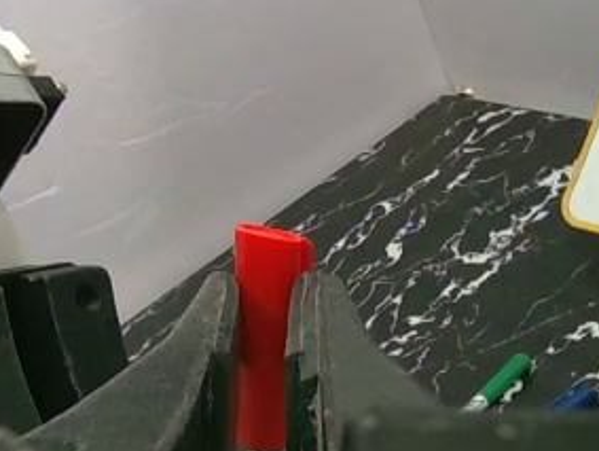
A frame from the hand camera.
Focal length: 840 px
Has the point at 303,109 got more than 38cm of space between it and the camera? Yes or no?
yes
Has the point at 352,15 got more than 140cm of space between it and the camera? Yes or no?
no
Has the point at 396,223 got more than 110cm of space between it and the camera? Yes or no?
no
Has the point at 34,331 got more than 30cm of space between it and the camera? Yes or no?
no
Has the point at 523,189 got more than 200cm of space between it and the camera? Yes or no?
no
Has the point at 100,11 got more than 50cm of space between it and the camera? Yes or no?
yes
